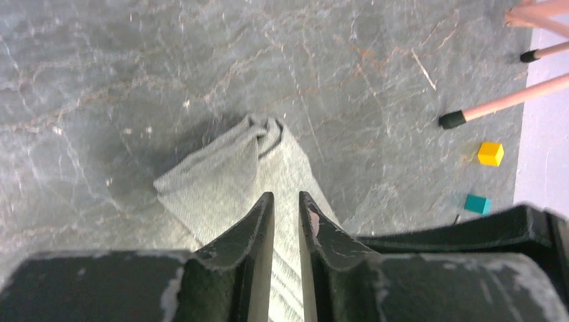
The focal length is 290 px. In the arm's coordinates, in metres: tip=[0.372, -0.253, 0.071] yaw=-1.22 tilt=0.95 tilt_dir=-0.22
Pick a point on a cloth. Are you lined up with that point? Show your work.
Cloth: at (251, 162)
Spot straight below the gripper: (238, 182)
Offset right in the image ~ 0.010 m
Offset up in the image ~ 0.012 m
Image right, in the arm's axes = (cos(yaw), sin(yaw)) = (cos(-1.22), sin(-1.22)) = (0.344, -0.939)
Image up, in the arm's axes = (-sin(yaw), cos(yaw)) = (0.939, 0.344)
Move = offset right * image right + offset up * image up = 0.010 * (0.344, -0.939) + 0.012 * (0.939, 0.344) = (0.015, -0.005) m
Goal = tip + move = (0.372, -0.253) + (0.015, -0.005) = (0.387, -0.258) m
Distance to move = sqrt(0.015**2 + (-0.005)**2) = 0.016 m
Lined up (within 0.02 m)? 0.016 < 0.02, so yes
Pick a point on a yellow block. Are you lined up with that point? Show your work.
Yellow block: at (490, 152)
Spot straight below the gripper: (238, 182)
Offset right in the image ~ 0.418 m
Offset up in the image ~ -0.006 m (measured in the arm's xy plane; from this camera angle, the point appears above the landing spot)
Image right, in the arm's axes = (cos(yaw), sin(yaw)) = (cos(-1.22), sin(-1.22)) = (0.344, -0.939)
Image up, in the arm's axes = (-sin(yaw), cos(yaw)) = (0.939, 0.344)
Move = offset right * image right + offset up * image up = 0.418 * (0.344, -0.939) + (-0.006) * (0.939, 0.344) = (0.138, -0.395) m
Goal = tip + move = (0.372, -0.253) + (0.138, -0.395) = (0.510, -0.648) m
Distance to move = sqrt(0.138**2 + (-0.395)**2) = 0.418 m
Lined up (within 0.02 m)? 0.418 >= 0.02, so no
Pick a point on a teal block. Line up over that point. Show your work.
Teal block: at (479, 204)
Spot straight below the gripper: (238, 182)
Offset right in the image ~ 0.395 m
Offset up in the image ~ -0.083 m
Image right, in the arm's axes = (cos(yaw), sin(yaw)) = (cos(-1.22), sin(-1.22)) = (0.344, -0.939)
Image up, in the arm's axes = (-sin(yaw), cos(yaw)) = (0.939, 0.344)
Move = offset right * image right + offset up * image up = 0.395 * (0.344, -0.939) + (-0.083) * (0.939, 0.344) = (0.058, -0.399) m
Goal = tip + move = (0.372, -0.253) + (0.058, -0.399) = (0.430, -0.652) m
Distance to move = sqrt(0.058**2 + (-0.399)**2) = 0.403 m
Already lined up (within 0.02 m)? 0.403 >= 0.02, so no
